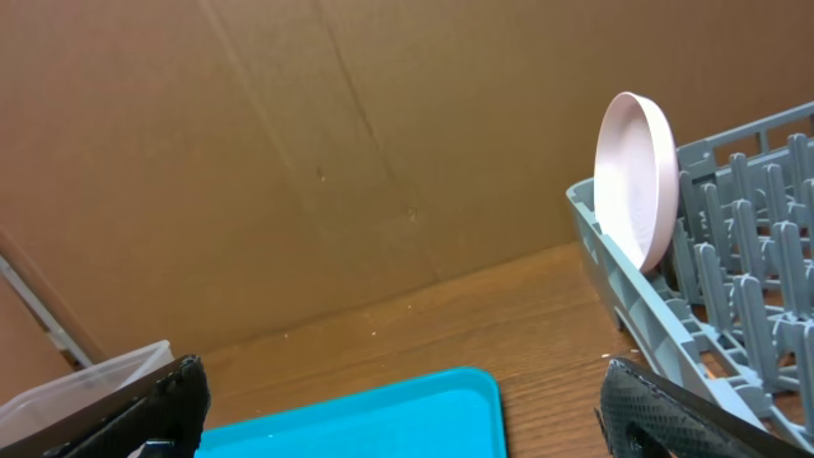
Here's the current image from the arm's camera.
(1) How much should the hand move in the plane at right angles to the fingers to point right at the teal tray at 427,417, in cm?
Solution: 2.2 cm right, then 26.1 cm down.
(2) gripper pushed 8.7 cm where it points... still short of the teal tray at 427,417?
Solution: Yes.
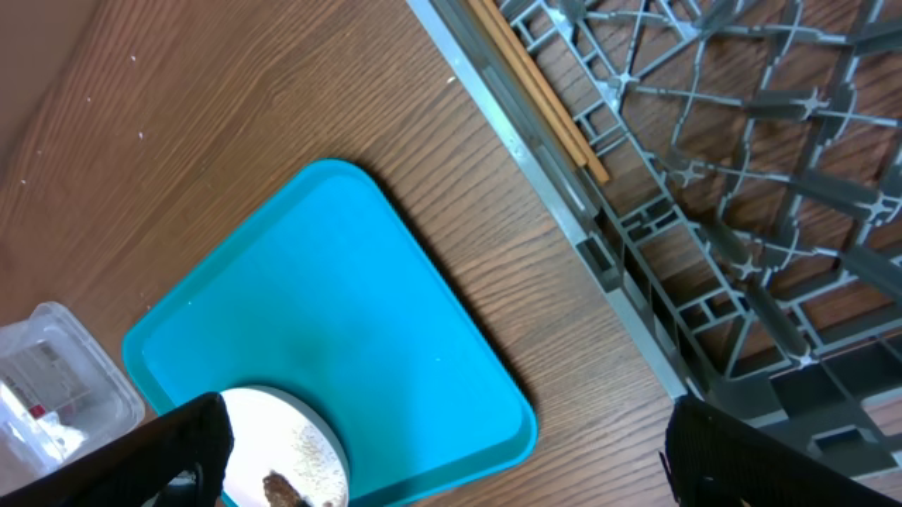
(3) gripper pushed 12 cm where it points... still short of the large teal tray at 314,311?
Solution: Yes.
